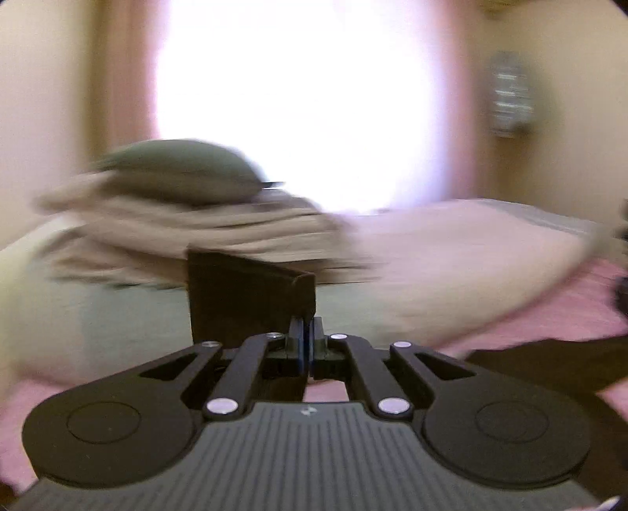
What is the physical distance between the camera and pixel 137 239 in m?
0.489

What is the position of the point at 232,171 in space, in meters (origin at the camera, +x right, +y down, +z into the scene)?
(-0.160, -0.171, 0.550)

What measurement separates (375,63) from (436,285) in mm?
1168

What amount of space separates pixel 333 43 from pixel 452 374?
57.67 inches

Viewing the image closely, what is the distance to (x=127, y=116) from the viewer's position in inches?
38.95

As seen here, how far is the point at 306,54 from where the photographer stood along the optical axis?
3.618 ft

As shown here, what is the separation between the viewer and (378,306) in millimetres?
554

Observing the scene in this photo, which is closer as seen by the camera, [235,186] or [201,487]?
[201,487]

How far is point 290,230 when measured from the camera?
22.44 inches

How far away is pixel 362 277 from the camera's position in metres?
0.656

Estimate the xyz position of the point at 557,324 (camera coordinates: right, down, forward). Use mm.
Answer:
(597, 162, 524)

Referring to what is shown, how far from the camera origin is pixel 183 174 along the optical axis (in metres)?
0.515

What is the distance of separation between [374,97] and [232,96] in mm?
667

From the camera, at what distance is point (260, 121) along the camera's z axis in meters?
1.168

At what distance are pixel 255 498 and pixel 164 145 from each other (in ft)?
1.942

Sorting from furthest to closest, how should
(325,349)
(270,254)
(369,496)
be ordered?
1. (270,254)
2. (325,349)
3. (369,496)

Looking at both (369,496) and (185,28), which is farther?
(185,28)

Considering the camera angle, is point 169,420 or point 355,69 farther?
point 355,69

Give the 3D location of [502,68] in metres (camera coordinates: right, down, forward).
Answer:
(1.167, -1.176, 1.258)

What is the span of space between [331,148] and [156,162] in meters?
0.946

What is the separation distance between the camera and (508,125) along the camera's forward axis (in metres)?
1.392

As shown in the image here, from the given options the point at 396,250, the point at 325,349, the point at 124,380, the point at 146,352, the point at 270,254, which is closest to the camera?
the point at 124,380

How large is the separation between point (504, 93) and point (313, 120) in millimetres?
1243
